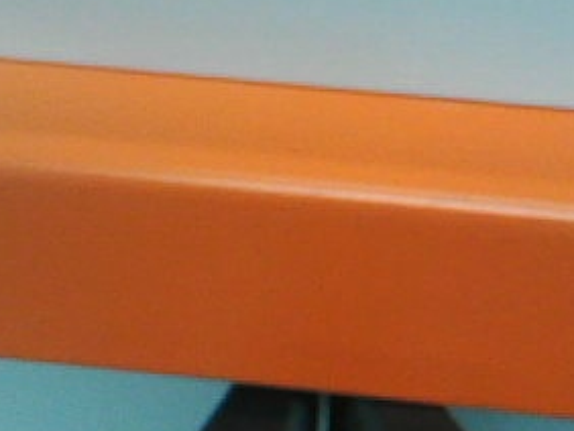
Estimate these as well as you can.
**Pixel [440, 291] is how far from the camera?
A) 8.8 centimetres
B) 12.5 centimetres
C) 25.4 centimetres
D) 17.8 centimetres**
A

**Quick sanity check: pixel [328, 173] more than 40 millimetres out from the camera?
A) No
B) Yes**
B

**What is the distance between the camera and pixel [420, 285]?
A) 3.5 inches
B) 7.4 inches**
A

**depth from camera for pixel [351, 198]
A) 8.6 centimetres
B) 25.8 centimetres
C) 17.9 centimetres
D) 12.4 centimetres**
A

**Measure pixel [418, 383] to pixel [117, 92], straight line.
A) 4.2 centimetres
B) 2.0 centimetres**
A

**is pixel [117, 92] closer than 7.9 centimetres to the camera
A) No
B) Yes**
A

